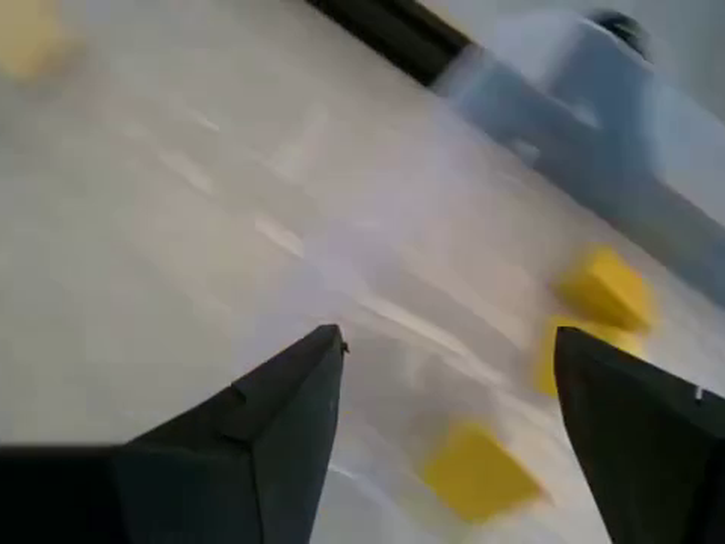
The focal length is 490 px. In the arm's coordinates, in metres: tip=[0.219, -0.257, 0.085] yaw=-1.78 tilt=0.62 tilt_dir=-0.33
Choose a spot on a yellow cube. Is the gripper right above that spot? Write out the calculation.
Yellow cube: at (476, 476)
Going straight down, the gripper lands at: (406, 373)
Gap right in the image ≈ 0.024 m
Gap up in the image ≈ -0.037 m
Image right, in the arm's axes = (cos(yaw), sin(yaw)) = (cos(-1.78), sin(-1.78)) = (-0.208, -0.978)
Image up, in the arm's axes = (-sin(yaw), cos(yaw)) = (0.978, -0.208)
Move = gap right × image right + gap up × image up = 0.024 × (-0.208, -0.978) + (-0.037) × (0.978, -0.208) = (-0.041, -0.016) m
New position = tip + move = (0.219, -0.257) + (-0.041, -0.016) = (0.178, -0.273) m
Length of the move = √((-0.041)² + (-0.016)²) = 0.044 m
Lined up (within 0.02 m)? 0.044 ≥ 0.02, so no
